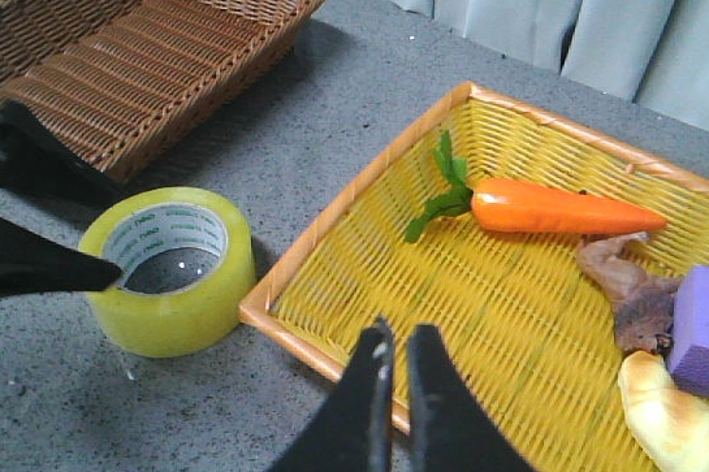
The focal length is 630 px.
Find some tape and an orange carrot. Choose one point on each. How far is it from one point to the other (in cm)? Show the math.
Tape: pixel (159, 221), depth ~ 46.2 cm
Orange carrot: pixel (502, 204), depth ~ 47.3 cm
Gap across the image ~ 25.1 cm
Depth gap = 47.3 - 46.2 = 1.1 cm
Total distance = sqrt(gap across the image**2 + depth gap**2) = sqrt(25.1**2 + 1.1**2) = 25.1 cm
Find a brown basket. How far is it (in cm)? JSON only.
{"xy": [124, 46], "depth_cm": 63.6}
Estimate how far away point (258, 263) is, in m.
0.480
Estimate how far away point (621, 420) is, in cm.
40.1
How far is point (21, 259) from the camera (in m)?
0.287
